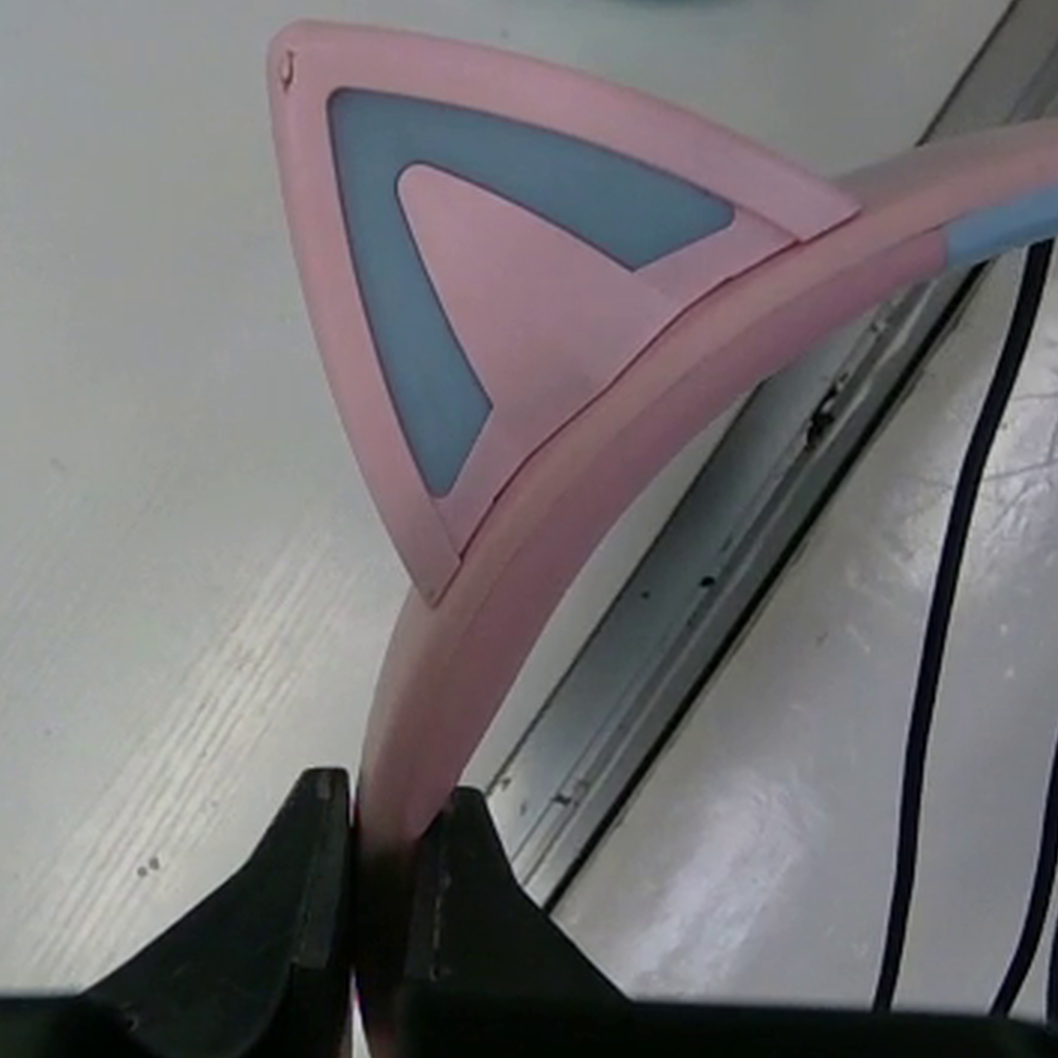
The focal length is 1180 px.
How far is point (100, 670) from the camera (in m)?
0.406
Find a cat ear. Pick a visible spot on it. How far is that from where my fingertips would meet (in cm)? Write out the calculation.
Where the fingertips would meet: pixel (397, 803), depth: about 14.9 cm
Cat ear: pixel (509, 219), depth: about 10.3 cm
Forward = object depth - fingertip depth = 10.3 - 14.9 = -4.6 cm
Right of the fingertips: about 1.2 cm
Down from the fingertips: about -5.6 cm
Total distance = sqrt(forward^2 + right^2 + down^2) = sqrt((-4.6)^2 + 1.2^2 + (-5.6)^2) = 7.3 cm
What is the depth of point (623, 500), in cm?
10.9
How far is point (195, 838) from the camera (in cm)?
41.0
